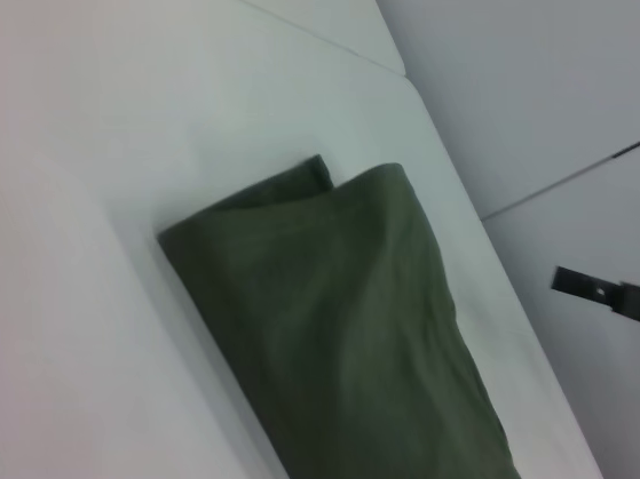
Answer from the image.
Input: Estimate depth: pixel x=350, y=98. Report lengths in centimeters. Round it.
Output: 67cm.
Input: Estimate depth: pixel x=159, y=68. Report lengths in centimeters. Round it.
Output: 42cm.
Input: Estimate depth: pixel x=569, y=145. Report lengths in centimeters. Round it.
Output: 83cm.
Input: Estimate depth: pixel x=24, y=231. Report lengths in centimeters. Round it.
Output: 28cm.
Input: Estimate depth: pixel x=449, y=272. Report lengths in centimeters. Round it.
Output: 67cm.
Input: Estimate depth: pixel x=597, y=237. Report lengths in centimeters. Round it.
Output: 82cm.
